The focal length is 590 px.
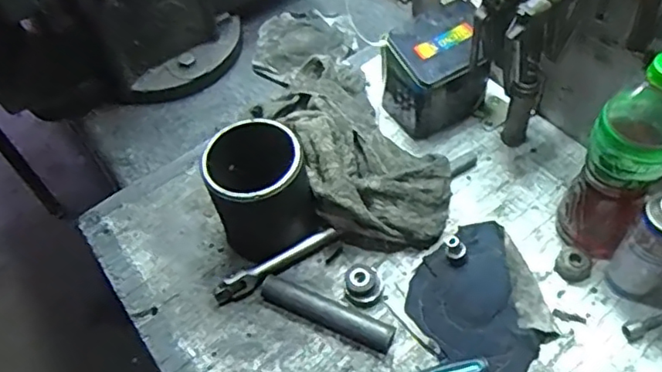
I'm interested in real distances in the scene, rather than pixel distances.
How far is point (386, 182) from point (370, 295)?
0.13m

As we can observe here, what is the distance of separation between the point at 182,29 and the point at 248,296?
1.489 feet

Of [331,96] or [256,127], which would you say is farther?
[331,96]

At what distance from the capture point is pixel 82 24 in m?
0.81

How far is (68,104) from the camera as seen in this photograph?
2.971ft

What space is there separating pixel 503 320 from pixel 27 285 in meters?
1.51

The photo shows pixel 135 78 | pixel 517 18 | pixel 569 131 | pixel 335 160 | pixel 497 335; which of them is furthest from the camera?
pixel 135 78

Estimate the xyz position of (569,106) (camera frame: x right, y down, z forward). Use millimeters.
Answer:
(314, -104, 770)

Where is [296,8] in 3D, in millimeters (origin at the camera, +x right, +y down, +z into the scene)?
(-62, -320, 1056)

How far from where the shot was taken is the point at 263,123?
68.9 centimetres

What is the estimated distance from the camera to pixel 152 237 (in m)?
0.76

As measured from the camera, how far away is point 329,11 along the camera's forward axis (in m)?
1.05

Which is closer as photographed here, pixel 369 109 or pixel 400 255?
pixel 400 255

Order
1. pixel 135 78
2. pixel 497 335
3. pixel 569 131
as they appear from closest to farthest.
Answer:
pixel 497 335
pixel 569 131
pixel 135 78

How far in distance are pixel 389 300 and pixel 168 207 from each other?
0.32 meters

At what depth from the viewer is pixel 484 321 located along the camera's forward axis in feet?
2.13

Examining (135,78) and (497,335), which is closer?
(497,335)

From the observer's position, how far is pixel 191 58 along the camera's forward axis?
0.92 metres

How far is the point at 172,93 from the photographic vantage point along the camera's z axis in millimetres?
923

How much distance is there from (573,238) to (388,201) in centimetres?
21.7

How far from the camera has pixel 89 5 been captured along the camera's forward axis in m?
0.79

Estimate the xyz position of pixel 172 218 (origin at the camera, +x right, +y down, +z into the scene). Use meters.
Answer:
(-0.205, 0.041, 0.773)

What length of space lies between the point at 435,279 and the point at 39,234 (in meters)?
1.47
